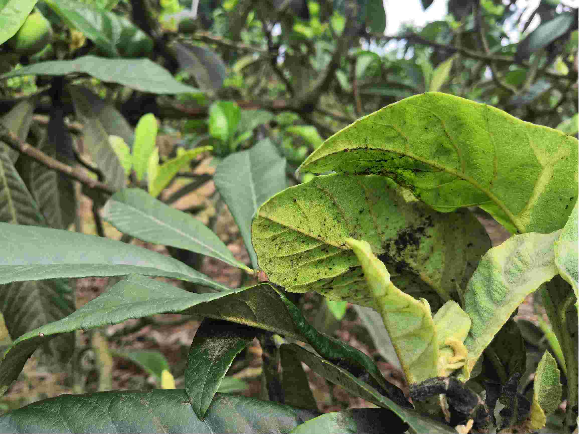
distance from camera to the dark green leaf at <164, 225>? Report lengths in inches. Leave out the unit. 13.1
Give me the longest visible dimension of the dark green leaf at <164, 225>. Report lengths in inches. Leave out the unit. 3.4
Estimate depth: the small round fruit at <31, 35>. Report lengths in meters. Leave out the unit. 0.428
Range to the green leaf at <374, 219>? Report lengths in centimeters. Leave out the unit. 25.6
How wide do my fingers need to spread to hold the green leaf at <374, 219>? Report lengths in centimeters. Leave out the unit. 5.4
